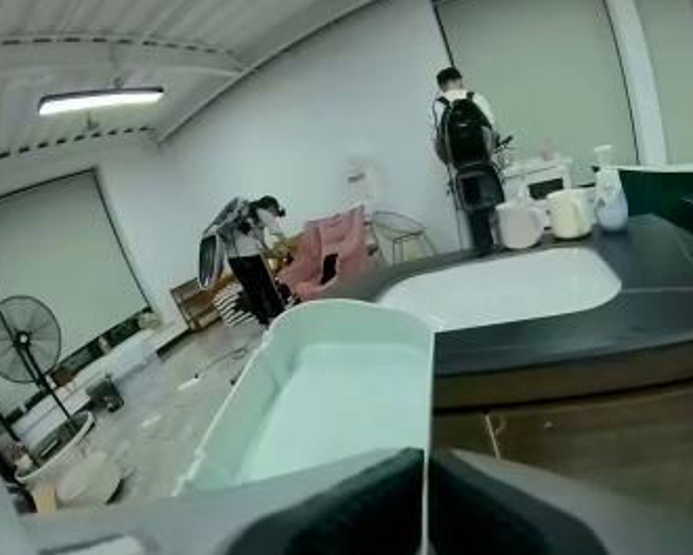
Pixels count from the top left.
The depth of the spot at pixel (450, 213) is 3.0 meters.
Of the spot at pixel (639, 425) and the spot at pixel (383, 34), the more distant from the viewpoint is the spot at pixel (383, 34).
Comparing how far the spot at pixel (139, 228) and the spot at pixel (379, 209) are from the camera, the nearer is the spot at pixel (379, 209).
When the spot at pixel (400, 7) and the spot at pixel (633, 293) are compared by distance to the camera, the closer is the spot at pixel (633, 293).
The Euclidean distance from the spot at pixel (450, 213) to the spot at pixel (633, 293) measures 2.9 meters.
